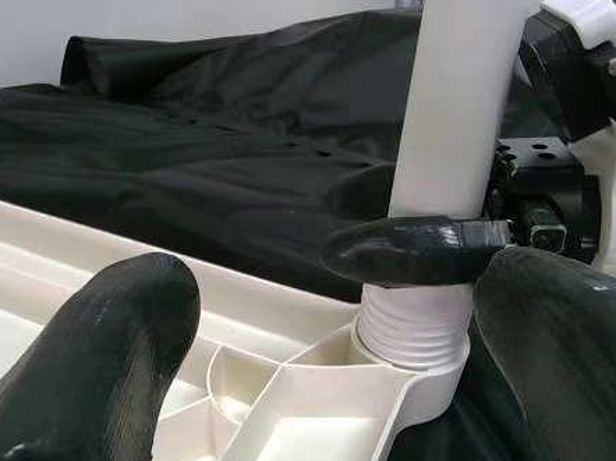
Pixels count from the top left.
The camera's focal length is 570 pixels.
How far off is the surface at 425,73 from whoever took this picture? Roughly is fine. The surface at 425,73 sits about 21 centimeters away.
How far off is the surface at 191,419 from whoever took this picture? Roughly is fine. The surface at 191,419 sits about 24 centimeters away.
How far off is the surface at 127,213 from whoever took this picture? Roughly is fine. The surface at 127,213 sits about 38 centimeters away.
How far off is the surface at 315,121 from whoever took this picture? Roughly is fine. The surface at 315,121 sits about 55 centimeters away.
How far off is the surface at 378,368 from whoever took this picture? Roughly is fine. The surface at 378,368 sits about 24 centimeters away.
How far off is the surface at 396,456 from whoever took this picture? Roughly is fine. The surface at 396,456 sits about 24 centimeters away.
